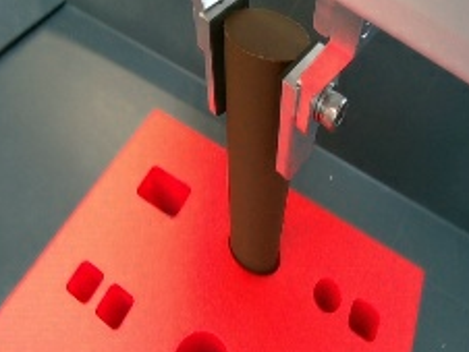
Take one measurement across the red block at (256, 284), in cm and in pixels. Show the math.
True span ≈ 26.2 cm
Opposite edges: (19, 284), (420, 284)
Span in the image = 420 - 19 = 401 px
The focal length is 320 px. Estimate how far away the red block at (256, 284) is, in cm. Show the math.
Distance = focal length · true span / span in the image = 320 · 26.2 / 401 = 20.9 cm
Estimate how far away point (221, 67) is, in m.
0.144
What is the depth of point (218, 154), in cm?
25.9
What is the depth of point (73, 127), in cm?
32.8
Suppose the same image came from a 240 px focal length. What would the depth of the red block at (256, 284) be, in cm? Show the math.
Distance = focal length · true span / span in the image = 240 · 26.2 / 401 = 15.7 cm
